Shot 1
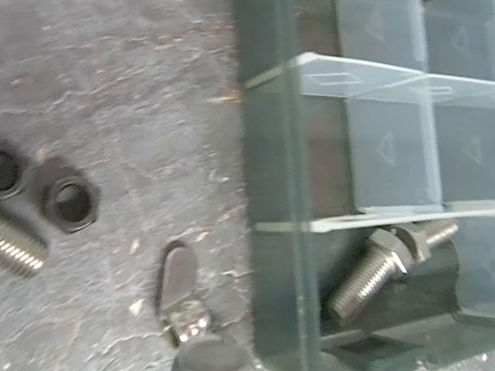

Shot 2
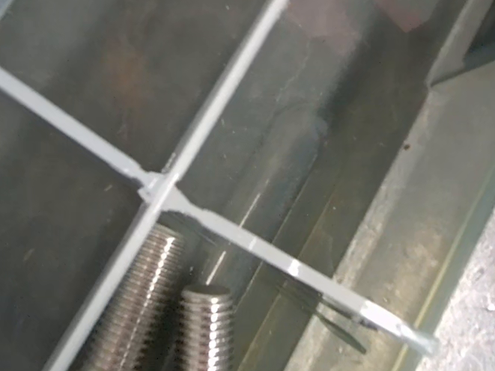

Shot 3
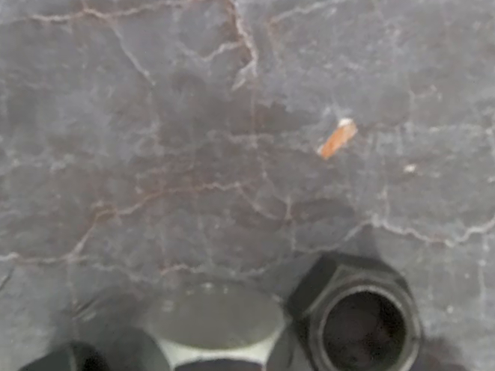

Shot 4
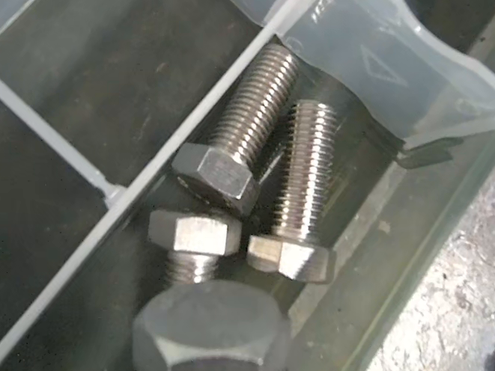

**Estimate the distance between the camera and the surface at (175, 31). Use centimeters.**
16.4

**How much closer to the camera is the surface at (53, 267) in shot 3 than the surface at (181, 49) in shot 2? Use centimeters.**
5.4

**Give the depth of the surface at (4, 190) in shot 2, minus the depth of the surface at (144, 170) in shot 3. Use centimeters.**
4.3

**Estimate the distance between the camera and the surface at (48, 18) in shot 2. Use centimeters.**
14.1

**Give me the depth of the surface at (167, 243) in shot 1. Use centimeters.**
23.0

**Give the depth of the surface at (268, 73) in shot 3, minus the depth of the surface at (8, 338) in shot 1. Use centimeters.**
-9.6

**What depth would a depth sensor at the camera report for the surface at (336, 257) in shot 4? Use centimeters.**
17.0

